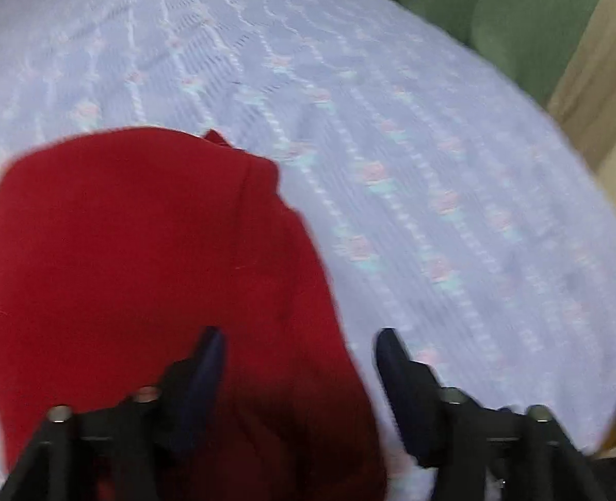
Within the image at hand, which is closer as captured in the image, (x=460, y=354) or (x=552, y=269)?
(x=460, y=354)

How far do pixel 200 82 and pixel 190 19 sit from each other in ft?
0.565

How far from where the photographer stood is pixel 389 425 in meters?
0.159

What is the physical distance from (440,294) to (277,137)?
0.546ft

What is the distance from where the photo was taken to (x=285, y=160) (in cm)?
22.4

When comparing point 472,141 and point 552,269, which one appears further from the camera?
point 472,141

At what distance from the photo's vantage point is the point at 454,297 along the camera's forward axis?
20.3 centimetres

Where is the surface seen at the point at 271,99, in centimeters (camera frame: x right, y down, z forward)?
(-3.1, -13.2, 25.4)

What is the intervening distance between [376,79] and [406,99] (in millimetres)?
40

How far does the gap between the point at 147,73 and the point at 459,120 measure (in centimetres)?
33.2

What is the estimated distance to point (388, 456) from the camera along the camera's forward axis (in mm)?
151

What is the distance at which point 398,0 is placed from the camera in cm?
126.2

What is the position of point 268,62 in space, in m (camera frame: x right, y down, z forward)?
(-0.039, -0.192, 0.282)

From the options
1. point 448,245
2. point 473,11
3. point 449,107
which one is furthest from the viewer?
point 473,11

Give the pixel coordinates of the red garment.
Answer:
(161, 296)

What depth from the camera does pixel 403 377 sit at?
0.088 metres

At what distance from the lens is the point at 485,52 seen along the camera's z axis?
0.982 m

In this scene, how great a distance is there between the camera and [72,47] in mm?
264
